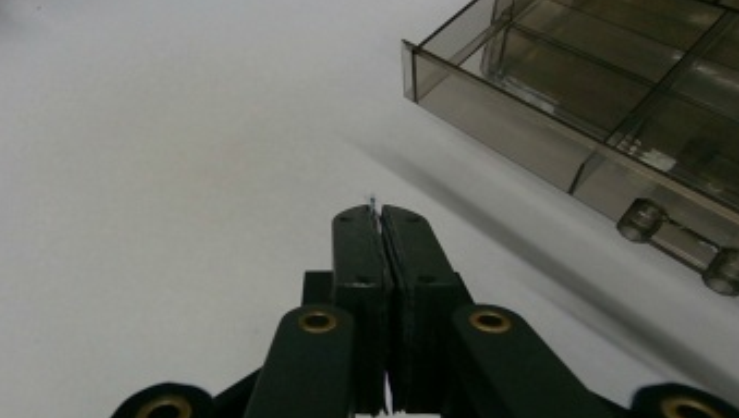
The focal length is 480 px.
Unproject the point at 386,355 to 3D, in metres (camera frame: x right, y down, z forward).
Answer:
(0.003, 0.026, 0.083)

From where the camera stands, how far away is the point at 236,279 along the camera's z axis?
198 millimetres

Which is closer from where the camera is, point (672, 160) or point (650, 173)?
point (650, 173)

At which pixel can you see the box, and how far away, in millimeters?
(637,83), 200 millimeters

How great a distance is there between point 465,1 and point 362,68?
0.286 feet

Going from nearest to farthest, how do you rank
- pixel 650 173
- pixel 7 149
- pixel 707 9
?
pixel 650 173 → pixel 707 9 → pixel 7 149

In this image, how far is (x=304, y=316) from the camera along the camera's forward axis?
7.2cm

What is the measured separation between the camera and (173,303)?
19.3 cm

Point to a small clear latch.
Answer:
(687, 247)

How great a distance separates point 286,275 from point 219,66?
0.152m

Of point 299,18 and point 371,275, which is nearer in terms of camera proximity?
point 371,275

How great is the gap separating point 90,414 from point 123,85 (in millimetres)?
193

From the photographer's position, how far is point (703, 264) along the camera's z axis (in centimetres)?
14.0

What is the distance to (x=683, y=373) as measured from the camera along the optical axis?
0.555ft

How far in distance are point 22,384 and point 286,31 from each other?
23.4 centimetres

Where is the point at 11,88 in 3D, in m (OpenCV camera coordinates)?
(-0.228, -0.077, 0.285)

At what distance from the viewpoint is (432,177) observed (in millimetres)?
224

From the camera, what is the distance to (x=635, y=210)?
14.7 cm

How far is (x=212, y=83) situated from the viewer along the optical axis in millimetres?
273
